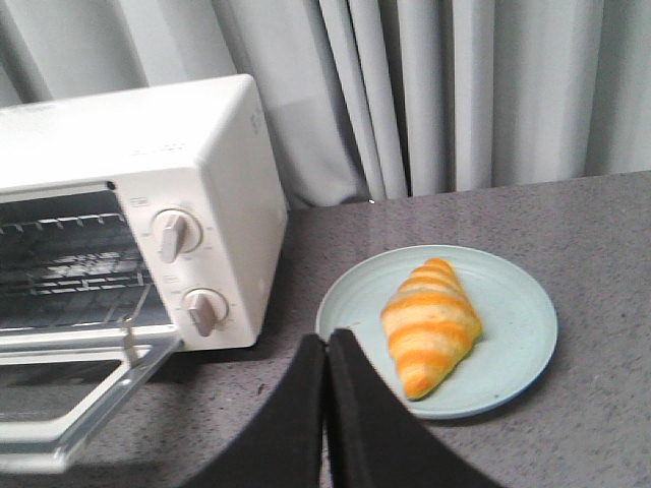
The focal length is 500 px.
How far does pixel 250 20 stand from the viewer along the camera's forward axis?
0.576 meters

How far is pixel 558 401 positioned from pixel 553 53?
0.390 meters

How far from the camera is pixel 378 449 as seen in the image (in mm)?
68

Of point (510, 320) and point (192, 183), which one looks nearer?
point (192, 183)

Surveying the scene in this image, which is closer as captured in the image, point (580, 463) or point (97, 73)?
point (580, 463)

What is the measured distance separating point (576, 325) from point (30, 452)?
0.417 meters

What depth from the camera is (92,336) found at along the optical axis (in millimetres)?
444

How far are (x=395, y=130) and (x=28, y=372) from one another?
473 millimetres

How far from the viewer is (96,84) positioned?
617 mm

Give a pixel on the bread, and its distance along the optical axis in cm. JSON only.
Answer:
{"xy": [429, 323], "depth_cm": 40.0}

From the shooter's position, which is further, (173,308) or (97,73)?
(97,73)

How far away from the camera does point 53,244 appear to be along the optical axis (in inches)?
20.97

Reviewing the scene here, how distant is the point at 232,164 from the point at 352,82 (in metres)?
0.230

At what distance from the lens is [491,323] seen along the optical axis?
0.439 meters

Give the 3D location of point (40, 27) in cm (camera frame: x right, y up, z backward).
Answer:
(-33.0, 23.4, -57.2)

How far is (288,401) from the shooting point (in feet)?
0.271

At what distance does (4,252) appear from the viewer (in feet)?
1.752

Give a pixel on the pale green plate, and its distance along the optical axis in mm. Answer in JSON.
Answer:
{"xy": [509, 305], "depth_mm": 451}

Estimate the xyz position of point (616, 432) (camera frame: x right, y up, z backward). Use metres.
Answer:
(0.197, -0.137, -0.345)
